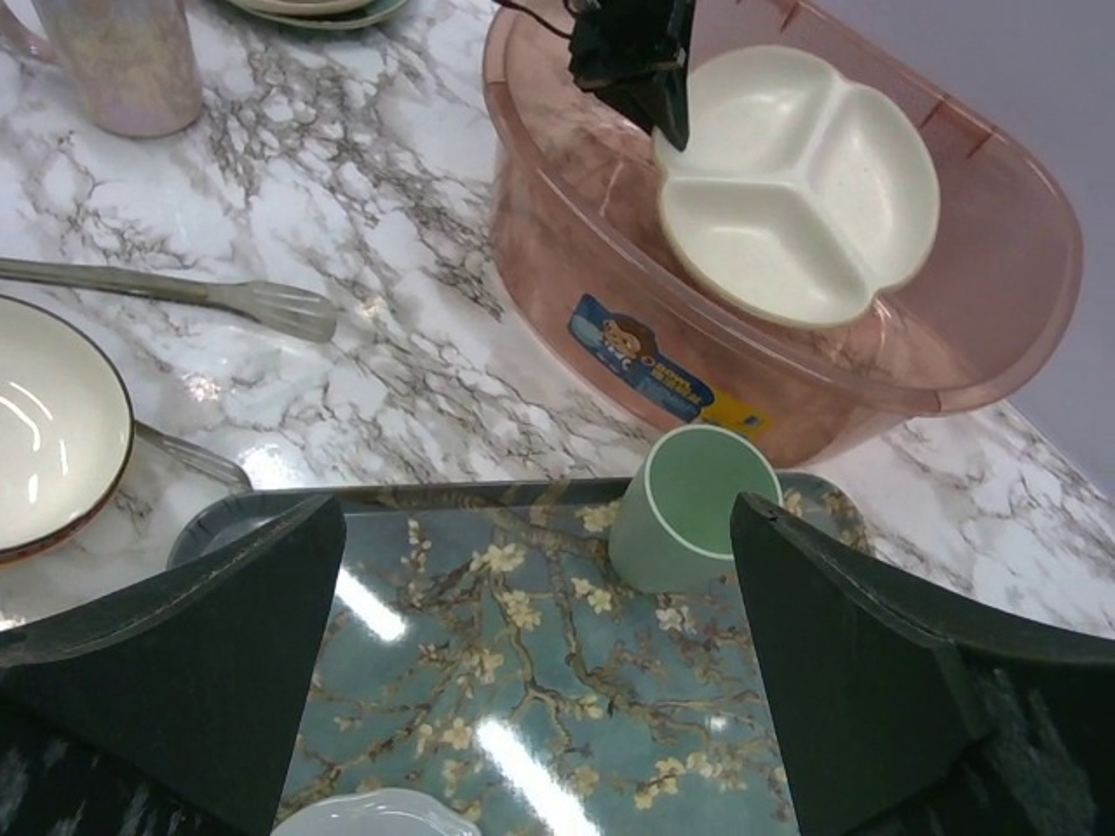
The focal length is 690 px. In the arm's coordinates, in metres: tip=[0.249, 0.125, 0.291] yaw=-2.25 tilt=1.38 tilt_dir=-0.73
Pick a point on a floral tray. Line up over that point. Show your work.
Floral tray: at (497, 678)
Spot straight below the gripper: (427, 687)
Error right in the image ~ 0.039 m
Error up in the image ~ 0.006 m
Image right, in the arm's axes = (cos(yaw), sin(yaw)) = (cos(-2.25), sin(-2.25)) = (-0.628, -0.778)
Image up, in the arm's axes = (-sin(yaw), cos(yaw)) = (0.778, -0.628)
Move = error right * image right + error up * image up = 0.039 * (-0.628, -0.778) + 0.006 * (0.778, -0.628) = (-0.020, -0.034) m
Target = tip + move = (0.249, 0.125) + (-0.020, -0.034) = (0.229, 0.091) m
Length of the move = sqrt((-0.020)**2 + (-0.034)**2) = 0.039 m
Already lined up (within 0.02 m)? 0.039 >= 0.02, so no
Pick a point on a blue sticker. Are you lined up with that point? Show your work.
Blue sticker: at (617, 338)
Spot straight below the gripper: (427, 687)
Error right in the image ~ 0.093 m
Error up in the image ~ 0.195 m
Image right, in the arm's axes = (cos(yaw), sin(yaw)) = (cos(-2.25), sin(-2.25)) = (-0.628, -0.778)
Image up, in the arm's axes = (-sin(yaw), cos(yaw)) = (0.778, -0.628)
Move = error right * image right + error up * image up = 0.093 * (-0.628, -0.778) + 0.195 * (0.778, -0.628) = (0.093, -0.195) m
Target = tip + move = (0.249, 0.125) + (0.093, -0.195) = (0.342, -0.070) m
Length of the move = sqrt(0.093**2 + (-0.195)**2) = 0.216 m
Lined up (within 0.02 m)? 0.216 >= 0.02, so no
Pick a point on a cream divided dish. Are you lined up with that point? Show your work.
Cream divided dish: at (798, 201)
Spot straight below the gripper: (427, 687)
Error right in the image ~ 0.217 m
Error up in the image ~ 0.303 m
Image right, in the arm's axes = (cos(yaw), sin(yaw)) = (cos(-2.25), sin(-2.25)) = (-0.628, -0.778)
Image up, in the arm's axes = (-sin(yaw), cos(yaw)) = (0.778, -0.628)
Move = error right * image right + error up * image up = 0.217 * (-0.628, -0.778) + 0.303 * (0.778, -0.628) = (0.099, -0.359) m
Target = tip + move = (0.249, 0.125) + (0.099, -0.359) = (0.348, -0.234) m
Length of the move = sqrt(0.099**2 + (-0.359)**2) = 0.372 m
Lined up (within 0.02 m)? 0.372 >= 0.02, so no
